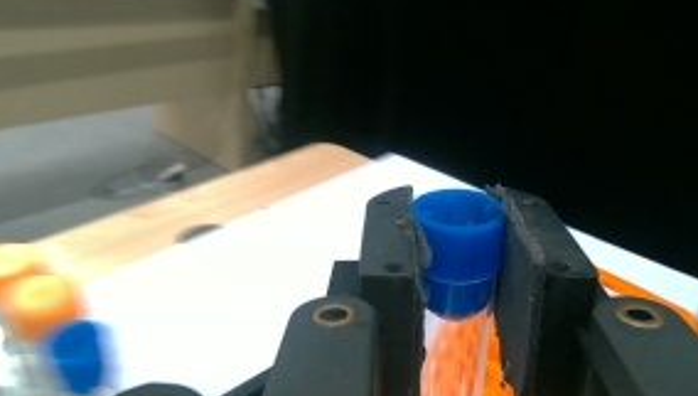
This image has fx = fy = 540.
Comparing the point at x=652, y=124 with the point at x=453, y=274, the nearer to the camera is the point at x=453, y=274.
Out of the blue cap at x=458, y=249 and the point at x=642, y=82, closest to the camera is the blue cap at x=458, y=249.
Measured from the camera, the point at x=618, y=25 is 0.981 meters away.
